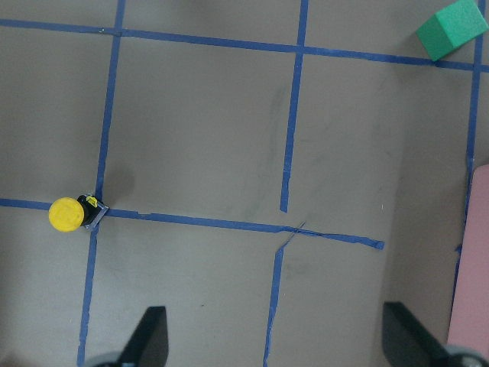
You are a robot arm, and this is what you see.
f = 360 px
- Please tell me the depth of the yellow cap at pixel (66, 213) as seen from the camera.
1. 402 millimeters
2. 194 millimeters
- 1
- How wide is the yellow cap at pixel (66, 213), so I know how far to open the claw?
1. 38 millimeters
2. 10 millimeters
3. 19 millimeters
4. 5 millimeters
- 1
